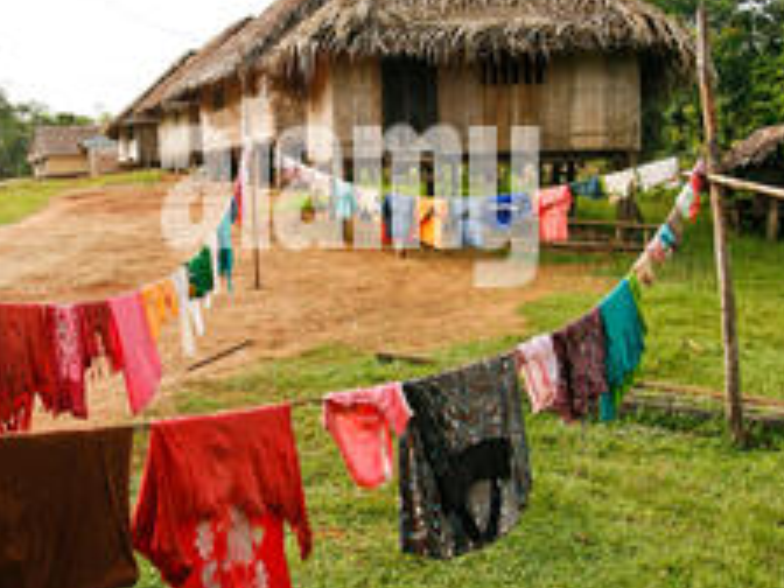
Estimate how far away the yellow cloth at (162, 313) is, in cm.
491.0
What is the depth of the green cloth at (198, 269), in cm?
581.6
